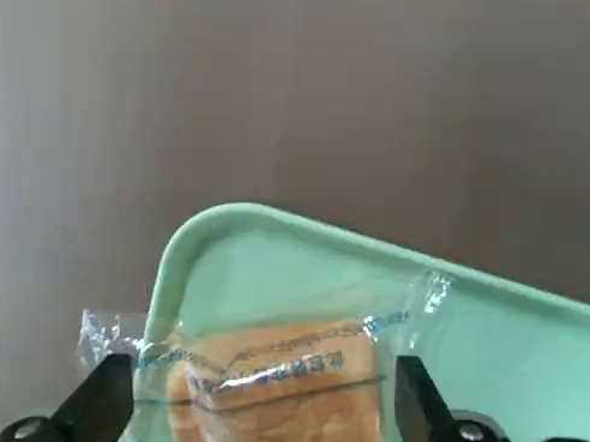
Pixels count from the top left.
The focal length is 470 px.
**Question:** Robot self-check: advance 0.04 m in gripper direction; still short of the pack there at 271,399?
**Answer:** no

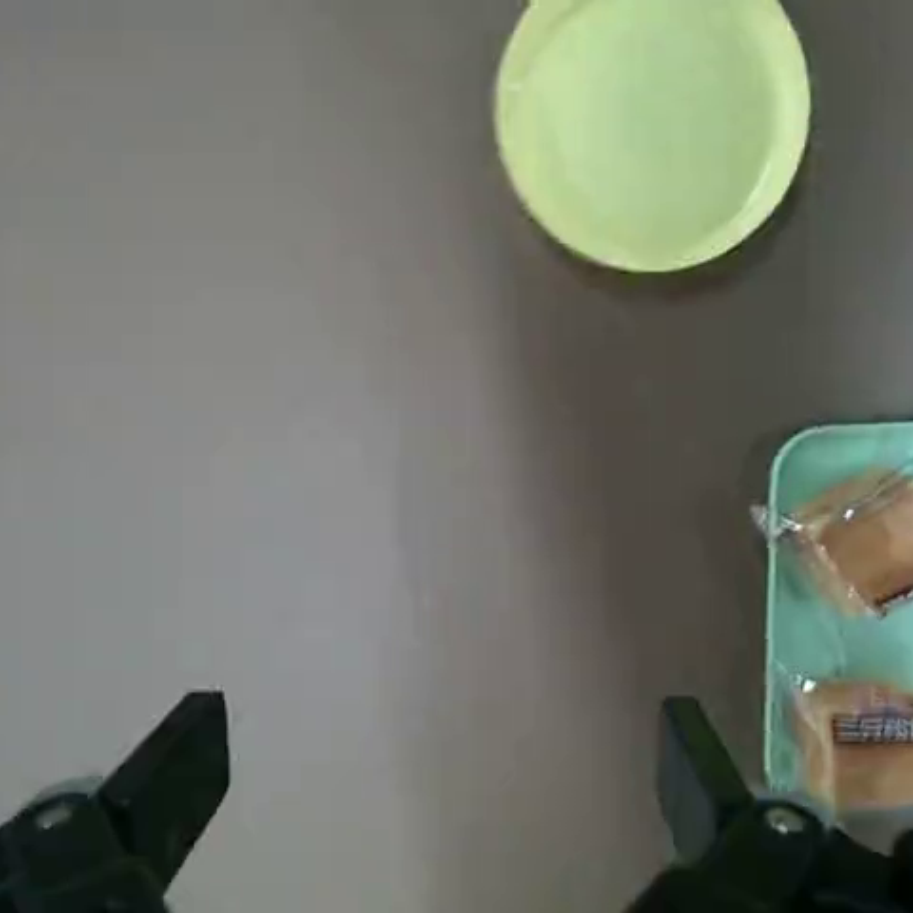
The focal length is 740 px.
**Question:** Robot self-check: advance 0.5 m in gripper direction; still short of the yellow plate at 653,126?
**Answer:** no

